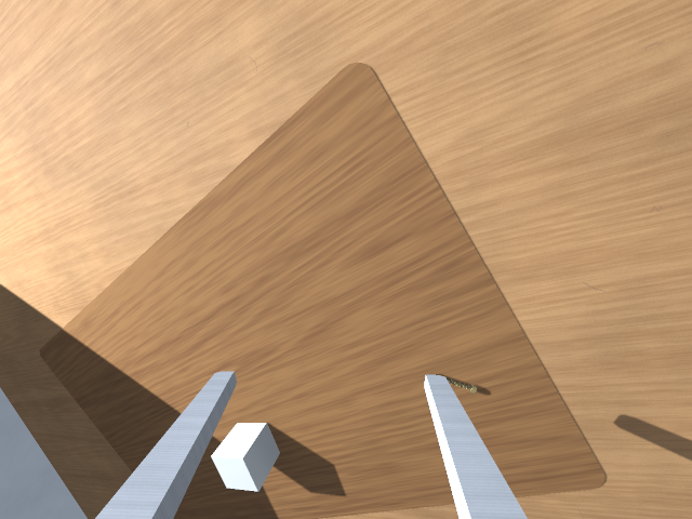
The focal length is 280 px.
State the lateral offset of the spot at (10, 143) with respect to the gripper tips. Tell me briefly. Approximately 0.274 m left.
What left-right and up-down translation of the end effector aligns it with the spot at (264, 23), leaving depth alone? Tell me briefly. 0.039 m left and 0.139 m up.
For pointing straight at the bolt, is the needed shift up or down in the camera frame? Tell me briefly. Down, in the camera frame.
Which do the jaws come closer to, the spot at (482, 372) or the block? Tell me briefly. The spot at (482, 372).
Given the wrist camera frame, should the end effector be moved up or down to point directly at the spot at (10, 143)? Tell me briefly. Go up.
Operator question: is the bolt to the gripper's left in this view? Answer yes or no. No
